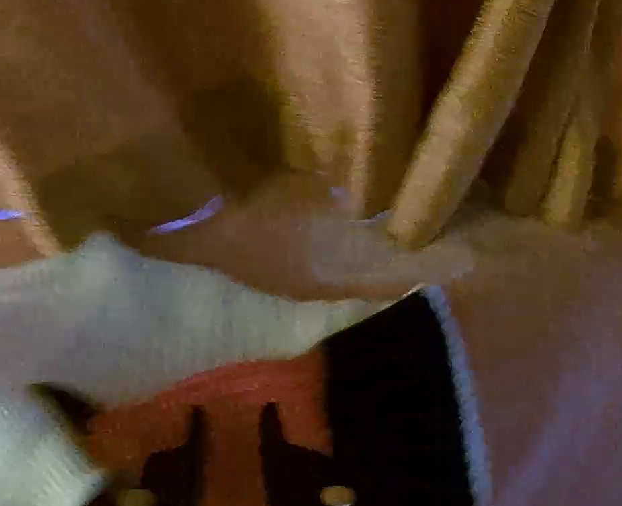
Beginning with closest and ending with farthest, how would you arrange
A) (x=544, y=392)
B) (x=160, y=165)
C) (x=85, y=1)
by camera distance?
(x=85, y=1) < (x=544, y=392) < (x=160, y=165)

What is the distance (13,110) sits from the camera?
0.155 m

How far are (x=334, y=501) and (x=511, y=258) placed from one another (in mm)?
211

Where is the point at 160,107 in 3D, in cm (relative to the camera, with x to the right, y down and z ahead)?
(-7.4, -7.9, 19.9)

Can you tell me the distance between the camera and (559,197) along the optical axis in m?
0.242

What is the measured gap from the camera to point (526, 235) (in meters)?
0.256

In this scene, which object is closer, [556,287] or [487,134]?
[487,134]

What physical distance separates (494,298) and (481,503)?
0.112m

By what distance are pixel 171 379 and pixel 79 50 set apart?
0.534 ft

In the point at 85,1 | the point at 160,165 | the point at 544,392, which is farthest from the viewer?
the point at 160,165

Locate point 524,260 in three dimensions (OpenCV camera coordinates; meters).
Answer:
(0.138, 0.000, 0.241)

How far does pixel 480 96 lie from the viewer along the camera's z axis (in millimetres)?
169

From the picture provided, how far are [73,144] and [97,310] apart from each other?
9.1 centimetres

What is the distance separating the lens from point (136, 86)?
18.3 centimetres

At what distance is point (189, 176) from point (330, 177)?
0.089 metres

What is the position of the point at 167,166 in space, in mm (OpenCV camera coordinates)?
(-80, -51, 225)

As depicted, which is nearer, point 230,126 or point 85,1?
point 85,1

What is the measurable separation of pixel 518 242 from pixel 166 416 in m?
0.233

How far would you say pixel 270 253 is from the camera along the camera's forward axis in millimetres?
235

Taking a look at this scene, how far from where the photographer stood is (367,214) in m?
0.256

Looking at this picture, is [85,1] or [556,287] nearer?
[85,1]

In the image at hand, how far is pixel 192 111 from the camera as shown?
0.212 metres

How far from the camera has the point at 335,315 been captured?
205 millimetres
